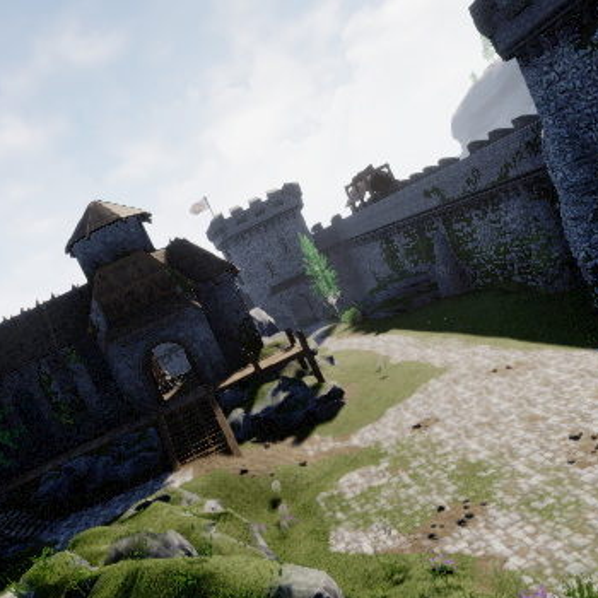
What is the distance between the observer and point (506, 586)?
1350cm

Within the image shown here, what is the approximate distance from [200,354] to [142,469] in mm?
8041

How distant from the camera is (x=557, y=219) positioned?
3742cm

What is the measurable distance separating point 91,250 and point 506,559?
2894 cm

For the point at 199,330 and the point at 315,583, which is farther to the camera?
the point at 199,330

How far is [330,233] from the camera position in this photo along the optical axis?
73588 mm

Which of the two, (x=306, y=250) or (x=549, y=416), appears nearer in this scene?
(x=549, y=416)

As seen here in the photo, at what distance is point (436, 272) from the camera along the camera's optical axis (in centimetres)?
5157

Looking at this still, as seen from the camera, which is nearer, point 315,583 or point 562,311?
point 315,583

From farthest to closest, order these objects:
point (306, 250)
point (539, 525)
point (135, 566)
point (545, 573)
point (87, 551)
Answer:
point (306, 250) → point (87, 551) → point (539, 525) → point (545, 573) → point (135, 566)

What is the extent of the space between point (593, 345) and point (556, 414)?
6956 mm

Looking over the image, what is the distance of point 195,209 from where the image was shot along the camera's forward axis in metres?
73.4

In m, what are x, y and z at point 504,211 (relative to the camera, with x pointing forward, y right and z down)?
(41.75, 14.02, -6.00)

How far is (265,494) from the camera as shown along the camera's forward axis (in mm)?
22575

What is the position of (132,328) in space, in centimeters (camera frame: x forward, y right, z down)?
(3071, -981, 180)

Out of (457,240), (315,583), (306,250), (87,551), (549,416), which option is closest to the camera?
(315,583)

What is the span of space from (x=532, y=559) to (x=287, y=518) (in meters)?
8.79

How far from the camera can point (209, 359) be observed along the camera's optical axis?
106 feet

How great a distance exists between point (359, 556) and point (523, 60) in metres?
25.1

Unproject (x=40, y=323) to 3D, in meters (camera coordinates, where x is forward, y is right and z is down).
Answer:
(33.48, -16.97, 1.65)

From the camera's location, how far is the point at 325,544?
18259 millimetres

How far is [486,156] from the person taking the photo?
40.2 metres

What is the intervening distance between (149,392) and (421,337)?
19.6 metres
